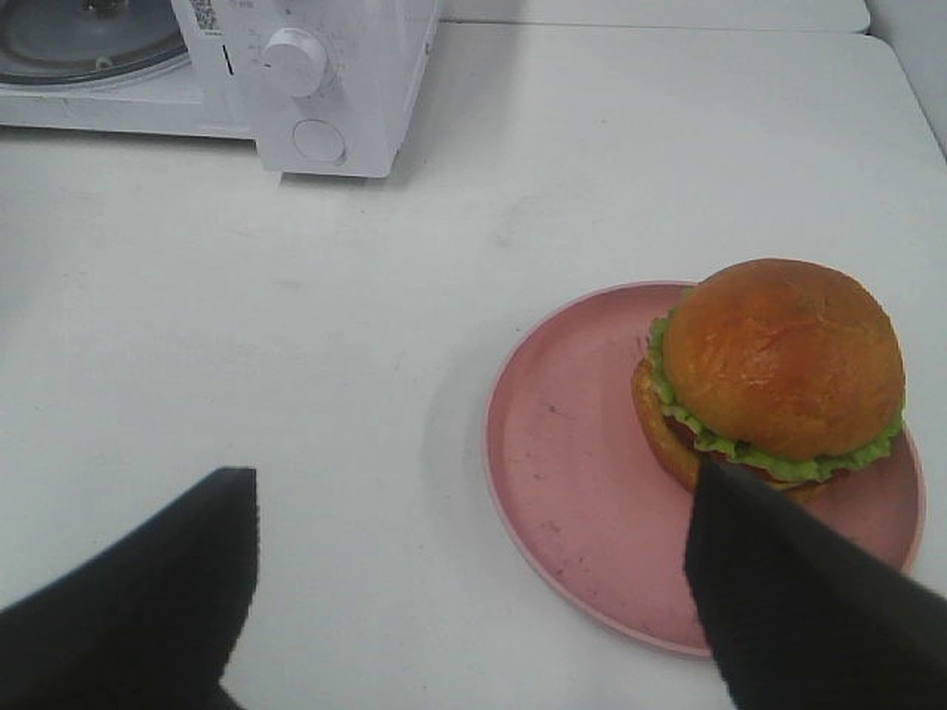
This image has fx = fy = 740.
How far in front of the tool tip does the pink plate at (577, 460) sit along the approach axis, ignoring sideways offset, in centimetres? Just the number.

23.6

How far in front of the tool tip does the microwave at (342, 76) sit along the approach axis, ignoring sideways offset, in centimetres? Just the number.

39.2

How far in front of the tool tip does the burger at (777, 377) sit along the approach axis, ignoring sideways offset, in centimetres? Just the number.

18.4

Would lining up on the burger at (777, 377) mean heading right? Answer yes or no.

Yes.

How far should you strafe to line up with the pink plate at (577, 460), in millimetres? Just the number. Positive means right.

+60

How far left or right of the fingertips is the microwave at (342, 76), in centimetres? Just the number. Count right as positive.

-7.4

